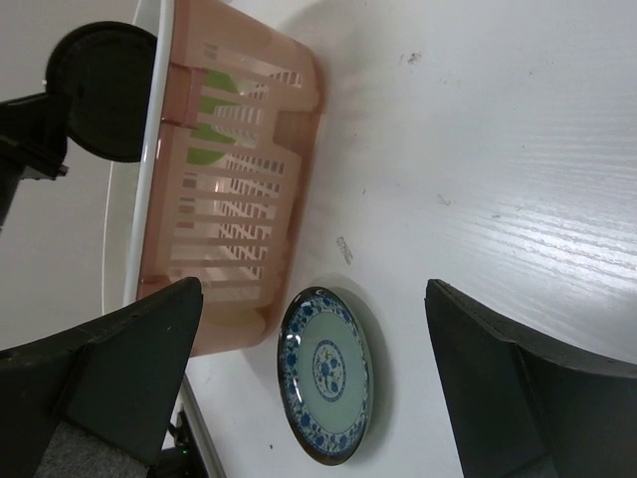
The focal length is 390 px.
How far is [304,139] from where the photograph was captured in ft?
1.308

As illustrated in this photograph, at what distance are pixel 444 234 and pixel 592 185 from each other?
0.092 m

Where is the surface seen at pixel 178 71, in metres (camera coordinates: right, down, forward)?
(-0.112, -0.125, 0.293)

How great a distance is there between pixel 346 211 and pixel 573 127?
0.195 meters

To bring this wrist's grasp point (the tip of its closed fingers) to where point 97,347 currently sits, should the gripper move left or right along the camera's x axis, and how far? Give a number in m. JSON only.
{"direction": "left", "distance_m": 0.043}

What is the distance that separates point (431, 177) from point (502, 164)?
0.178ft

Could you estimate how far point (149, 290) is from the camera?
33.2cm

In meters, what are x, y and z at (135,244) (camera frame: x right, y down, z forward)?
(-0.156, 0.007, 0.317)

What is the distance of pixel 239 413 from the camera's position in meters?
0.523

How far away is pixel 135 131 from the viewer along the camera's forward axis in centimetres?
45.4

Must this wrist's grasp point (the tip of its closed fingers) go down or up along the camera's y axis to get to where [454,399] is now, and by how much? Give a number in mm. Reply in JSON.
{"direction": "down", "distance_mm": 29}

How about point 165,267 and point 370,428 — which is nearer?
point 370,428

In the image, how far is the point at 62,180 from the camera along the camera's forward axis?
70.6 centimetres

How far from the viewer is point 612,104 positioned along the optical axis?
7.22 inches

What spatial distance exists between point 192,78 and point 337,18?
179 millimetres

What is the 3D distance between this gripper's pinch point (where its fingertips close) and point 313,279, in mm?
249

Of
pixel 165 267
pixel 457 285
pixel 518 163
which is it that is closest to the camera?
pixel 518 163

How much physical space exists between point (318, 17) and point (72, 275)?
668 mm

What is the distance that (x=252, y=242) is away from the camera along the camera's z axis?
39.2 centimetres

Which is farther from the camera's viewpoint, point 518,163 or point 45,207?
point 45,207

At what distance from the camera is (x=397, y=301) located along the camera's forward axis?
0.293 metres

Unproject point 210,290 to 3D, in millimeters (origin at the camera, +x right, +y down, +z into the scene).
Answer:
(-113, 52, 377)

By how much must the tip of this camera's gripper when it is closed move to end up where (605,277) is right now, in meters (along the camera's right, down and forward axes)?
(0.136, 0.000, 0.031)

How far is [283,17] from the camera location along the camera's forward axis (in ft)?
1.666

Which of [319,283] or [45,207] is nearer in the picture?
[319,283]

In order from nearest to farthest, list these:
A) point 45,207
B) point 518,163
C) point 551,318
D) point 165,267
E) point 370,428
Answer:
1. point 551,318
2. point 518,163
3. point 370,428
4. point 165,267
5. point 45,207

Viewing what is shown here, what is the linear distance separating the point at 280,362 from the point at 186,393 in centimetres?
41.3
